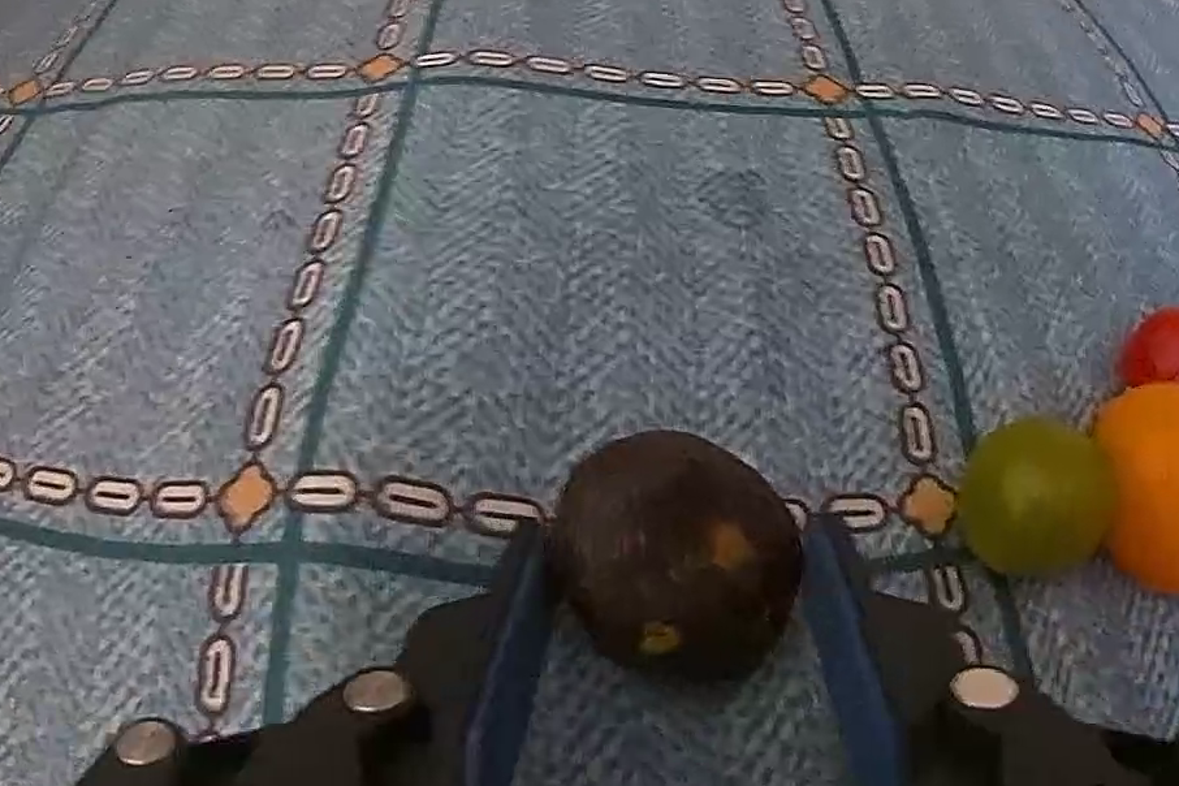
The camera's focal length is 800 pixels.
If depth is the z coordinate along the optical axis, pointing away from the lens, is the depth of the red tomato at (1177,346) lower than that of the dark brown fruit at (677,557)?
No
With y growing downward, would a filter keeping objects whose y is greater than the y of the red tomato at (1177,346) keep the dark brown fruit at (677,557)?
Yes
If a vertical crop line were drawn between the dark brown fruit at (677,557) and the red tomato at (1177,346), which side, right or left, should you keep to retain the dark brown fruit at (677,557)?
Left
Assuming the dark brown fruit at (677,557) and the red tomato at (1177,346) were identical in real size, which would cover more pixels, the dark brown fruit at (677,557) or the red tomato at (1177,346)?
The dark brown fruit
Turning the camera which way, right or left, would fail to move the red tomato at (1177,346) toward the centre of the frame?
Left
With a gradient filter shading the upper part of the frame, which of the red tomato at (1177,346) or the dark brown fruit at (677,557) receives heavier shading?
The red tomato
